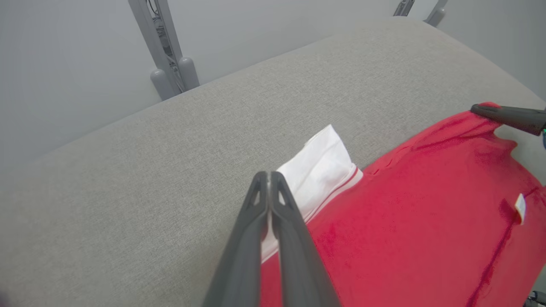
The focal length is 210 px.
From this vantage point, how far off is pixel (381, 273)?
approximately 19.6cm
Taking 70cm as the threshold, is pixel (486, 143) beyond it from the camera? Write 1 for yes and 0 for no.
0
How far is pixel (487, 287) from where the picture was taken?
approximately 19.3cm
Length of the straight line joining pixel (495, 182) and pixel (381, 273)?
approximately 20.2cm
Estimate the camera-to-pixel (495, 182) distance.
approximately 24.9cm
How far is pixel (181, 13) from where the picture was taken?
approximately 44.6cm
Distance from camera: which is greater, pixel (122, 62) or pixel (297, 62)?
pixel (122, 62)
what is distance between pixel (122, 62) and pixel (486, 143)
approximately 67.1cm
